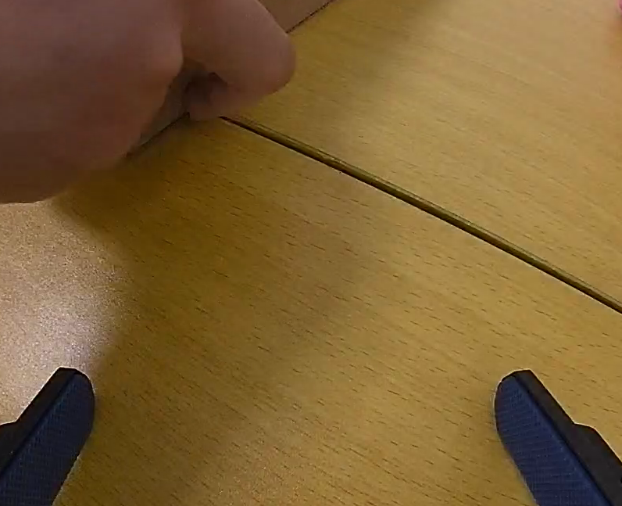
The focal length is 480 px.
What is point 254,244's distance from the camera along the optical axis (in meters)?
0.140

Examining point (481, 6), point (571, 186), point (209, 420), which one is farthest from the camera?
point (481, 6)

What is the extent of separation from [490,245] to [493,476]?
0.229 ft

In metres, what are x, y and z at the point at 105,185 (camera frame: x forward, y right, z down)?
(0.152, -0.070, -0.023)

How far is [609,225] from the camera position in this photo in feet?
0.484

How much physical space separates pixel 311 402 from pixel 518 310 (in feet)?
0.212

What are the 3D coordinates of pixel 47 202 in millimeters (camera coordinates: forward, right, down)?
(148, -91, -17)

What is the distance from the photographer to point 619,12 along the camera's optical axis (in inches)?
10.18

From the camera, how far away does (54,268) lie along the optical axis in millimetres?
132

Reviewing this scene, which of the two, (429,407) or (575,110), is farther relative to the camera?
(575,110)

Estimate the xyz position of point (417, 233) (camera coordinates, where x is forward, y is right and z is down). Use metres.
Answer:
(0.143, 0.032, -0.006)

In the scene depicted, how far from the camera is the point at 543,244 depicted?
0.466 feet

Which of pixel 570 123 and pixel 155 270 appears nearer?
pixel 155 270

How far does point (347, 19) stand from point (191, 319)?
16.8 cm

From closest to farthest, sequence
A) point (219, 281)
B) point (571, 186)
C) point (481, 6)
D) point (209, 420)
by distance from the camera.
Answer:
1. point (209, 420)
2. point (219, 281)
3. point (571, 186)
4. point (481, 6)

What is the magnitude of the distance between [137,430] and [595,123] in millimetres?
209

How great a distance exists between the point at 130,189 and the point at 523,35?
0.208 m

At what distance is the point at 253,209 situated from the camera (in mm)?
147

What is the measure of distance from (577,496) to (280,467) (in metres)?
0.066

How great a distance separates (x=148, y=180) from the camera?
15.3 cm

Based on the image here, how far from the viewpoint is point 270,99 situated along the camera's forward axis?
0.177 metres

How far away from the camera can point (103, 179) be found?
0.154 m

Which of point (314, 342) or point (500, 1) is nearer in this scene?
point (314, 342)
